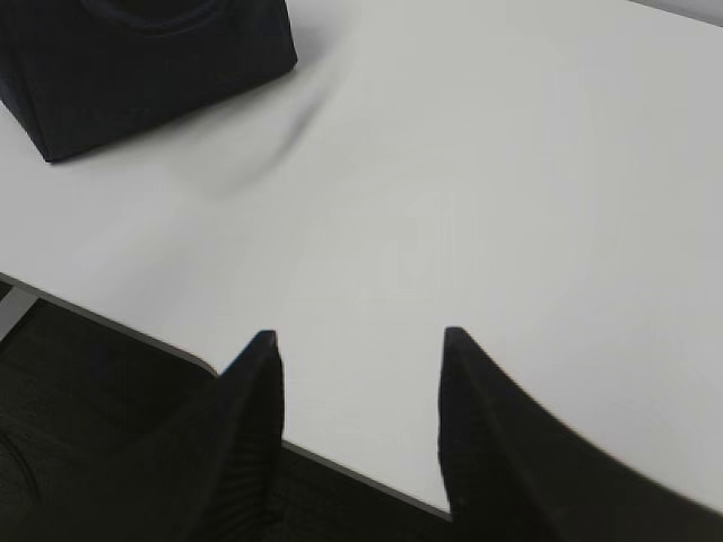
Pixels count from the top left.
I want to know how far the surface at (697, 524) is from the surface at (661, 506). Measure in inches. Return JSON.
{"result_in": 0.2}
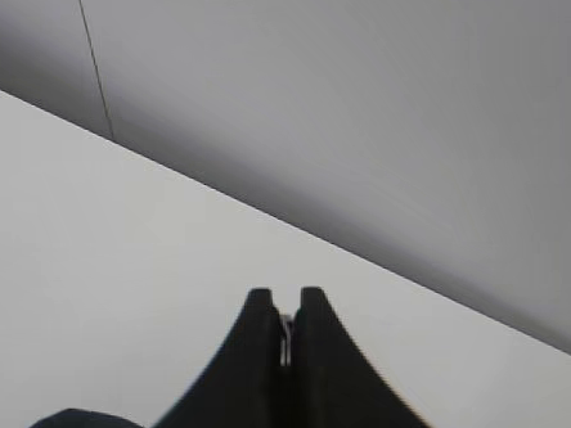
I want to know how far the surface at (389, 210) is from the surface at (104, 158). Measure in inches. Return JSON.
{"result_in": 8.5}
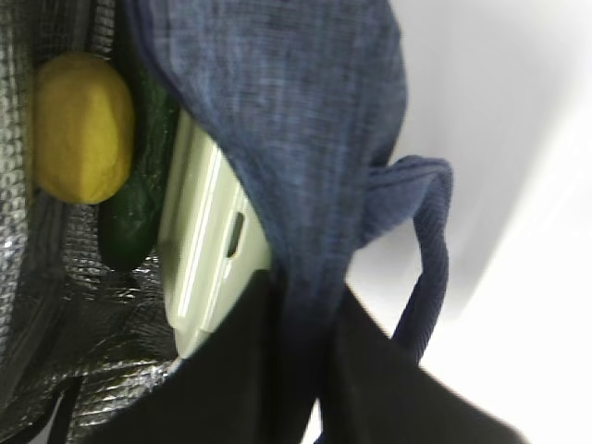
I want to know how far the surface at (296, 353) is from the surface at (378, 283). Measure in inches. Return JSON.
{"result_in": 6.2}
